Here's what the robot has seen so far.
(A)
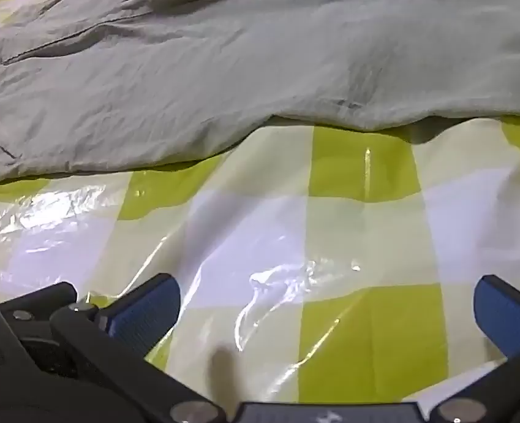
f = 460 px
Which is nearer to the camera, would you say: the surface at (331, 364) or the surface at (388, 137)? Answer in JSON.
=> {"answer": "surface at (331, 364)"}
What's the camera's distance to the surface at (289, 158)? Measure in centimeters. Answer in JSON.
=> {"answer_cm": 23.0}
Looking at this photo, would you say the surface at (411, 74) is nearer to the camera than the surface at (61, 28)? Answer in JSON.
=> {"answer": true}
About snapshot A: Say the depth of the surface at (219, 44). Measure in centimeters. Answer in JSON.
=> {"answer_cm": 33.5}
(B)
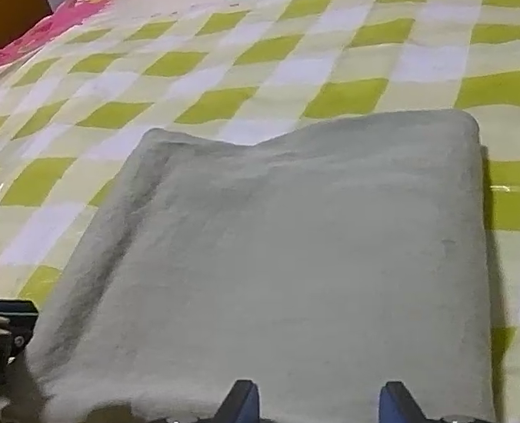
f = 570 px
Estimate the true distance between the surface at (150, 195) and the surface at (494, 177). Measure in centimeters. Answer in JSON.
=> {"answer_cm": 18.3}
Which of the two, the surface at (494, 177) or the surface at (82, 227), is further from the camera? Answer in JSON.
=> {"answer": "surface at (82, 227)"}
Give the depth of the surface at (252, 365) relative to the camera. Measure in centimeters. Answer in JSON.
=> {"answer_cm": 18.5}
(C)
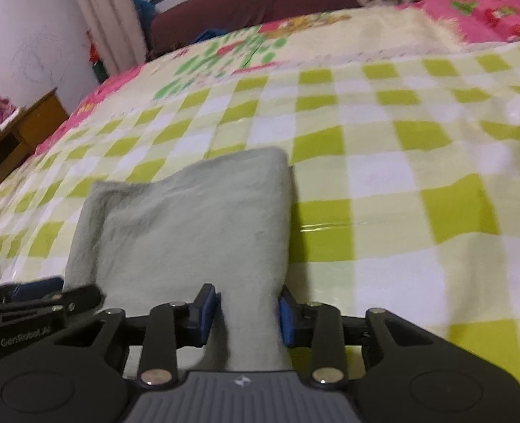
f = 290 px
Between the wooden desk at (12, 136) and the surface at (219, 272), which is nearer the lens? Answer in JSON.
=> {"answer": "surface at (219, 272)"}
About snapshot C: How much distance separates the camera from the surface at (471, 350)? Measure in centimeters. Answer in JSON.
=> {"answer_cm": 11.3}
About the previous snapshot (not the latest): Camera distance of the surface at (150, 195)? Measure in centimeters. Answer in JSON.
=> {"answer_cm": 30.3}
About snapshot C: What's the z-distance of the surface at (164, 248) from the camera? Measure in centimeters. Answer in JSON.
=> {"answer_cm": 19.9}
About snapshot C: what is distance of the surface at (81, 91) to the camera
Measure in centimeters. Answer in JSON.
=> {"answer_cm": 199.5}
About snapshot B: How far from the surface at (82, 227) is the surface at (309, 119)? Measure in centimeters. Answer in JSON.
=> {"answer_cm": 17.2}
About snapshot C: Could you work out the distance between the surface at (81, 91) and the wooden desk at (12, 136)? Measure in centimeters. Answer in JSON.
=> {"answer_cm": 108.4}
